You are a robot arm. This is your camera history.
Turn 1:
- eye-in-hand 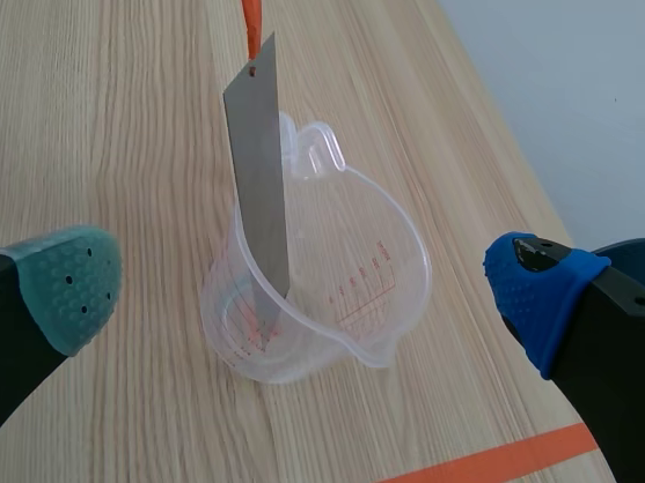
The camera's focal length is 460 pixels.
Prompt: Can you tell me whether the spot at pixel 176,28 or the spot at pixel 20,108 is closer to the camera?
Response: The spot at pixel 20,108.

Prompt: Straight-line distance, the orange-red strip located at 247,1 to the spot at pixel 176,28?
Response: 25.2cm.

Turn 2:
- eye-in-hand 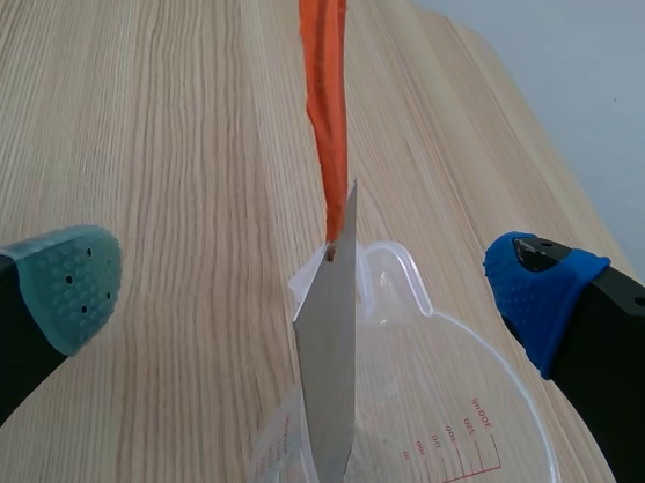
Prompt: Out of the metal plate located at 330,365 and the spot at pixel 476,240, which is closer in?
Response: The metal plate located at 330,365.

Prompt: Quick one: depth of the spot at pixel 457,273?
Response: 32.2cm.

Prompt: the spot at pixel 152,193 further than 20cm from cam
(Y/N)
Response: Y.

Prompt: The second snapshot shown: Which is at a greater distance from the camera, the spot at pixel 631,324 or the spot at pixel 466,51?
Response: The spot at pixel 466,51.

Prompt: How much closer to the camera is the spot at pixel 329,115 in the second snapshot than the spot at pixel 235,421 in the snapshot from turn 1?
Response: 13.9cm.

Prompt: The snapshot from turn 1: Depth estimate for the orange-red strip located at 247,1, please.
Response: 12.9cm.

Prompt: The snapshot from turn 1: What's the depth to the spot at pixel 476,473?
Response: 26.7cm.

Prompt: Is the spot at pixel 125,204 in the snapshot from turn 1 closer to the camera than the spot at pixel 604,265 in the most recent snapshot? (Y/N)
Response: N.

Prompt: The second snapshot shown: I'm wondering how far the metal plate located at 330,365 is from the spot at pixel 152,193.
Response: 17.2cm.

